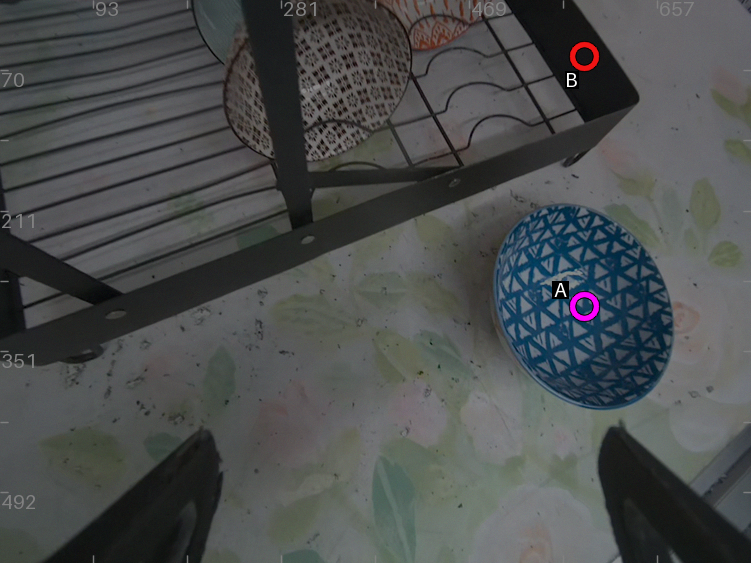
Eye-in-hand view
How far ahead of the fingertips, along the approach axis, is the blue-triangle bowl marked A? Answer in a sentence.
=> To be level with the blue-triangle bowl marked A, the gripper must still advance 165 mm.
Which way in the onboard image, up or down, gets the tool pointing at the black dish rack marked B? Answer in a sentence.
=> To point right at the black dish rack marked B, the image-frame shift for the gripper is up.
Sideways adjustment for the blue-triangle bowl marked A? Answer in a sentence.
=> The left-right offset of the blue-triangle bowl marked A with respect to the end effector is 128 mm to the right.
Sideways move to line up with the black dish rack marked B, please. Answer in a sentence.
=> With respect to the gripper tips, the lateral displacement of the black dish rack marked B is 144 mm to the right.
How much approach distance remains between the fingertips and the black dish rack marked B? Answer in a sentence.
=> Measured along the approach axis, the fingertips are short of the black dish rack marked B by 276 mm.
